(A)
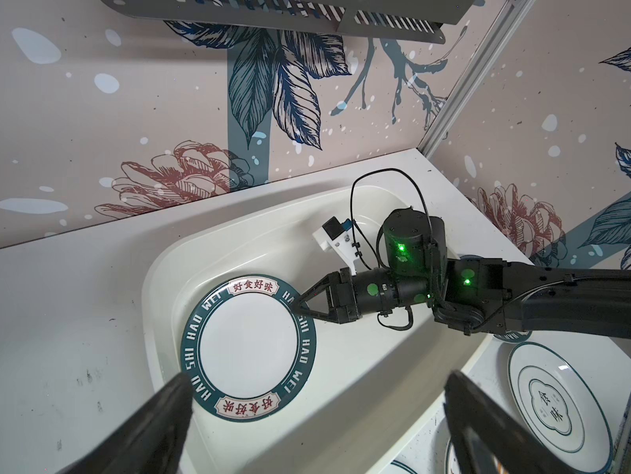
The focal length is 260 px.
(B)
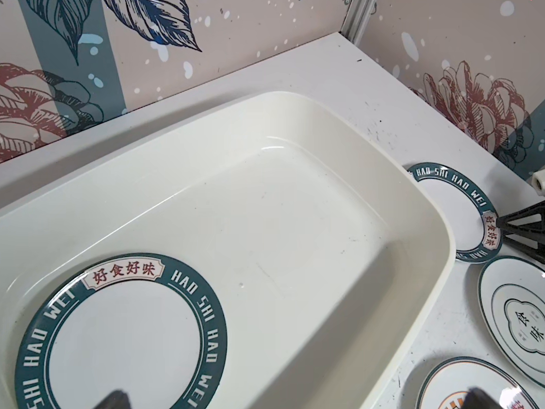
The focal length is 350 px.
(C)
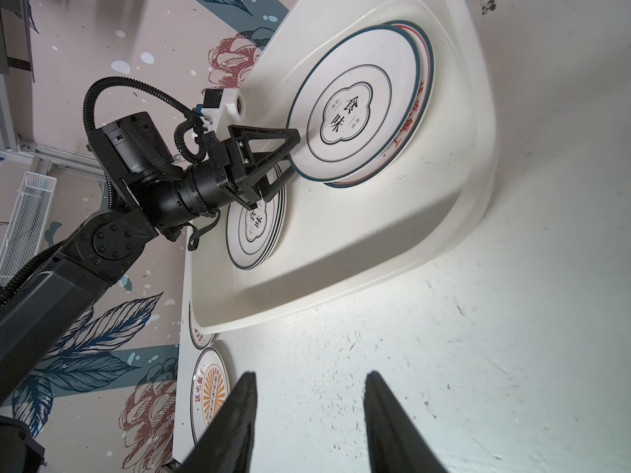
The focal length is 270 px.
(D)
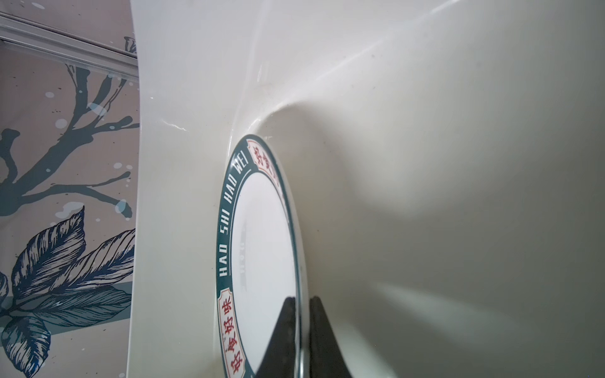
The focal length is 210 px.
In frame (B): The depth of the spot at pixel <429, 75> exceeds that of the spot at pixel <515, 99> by 105 millimeters.
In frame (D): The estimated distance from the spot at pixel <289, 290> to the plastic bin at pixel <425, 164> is 92 millimeters.
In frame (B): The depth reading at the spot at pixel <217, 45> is 591 millimeters.
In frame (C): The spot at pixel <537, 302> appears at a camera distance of 186 millimeters.
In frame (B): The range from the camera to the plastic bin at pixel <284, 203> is 489 millimeters.
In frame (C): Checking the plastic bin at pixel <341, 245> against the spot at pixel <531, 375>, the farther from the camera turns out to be the plastic bin at pixel <341, 245>.
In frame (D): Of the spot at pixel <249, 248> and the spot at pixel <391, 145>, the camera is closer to the spot at pixel <391, 145>.
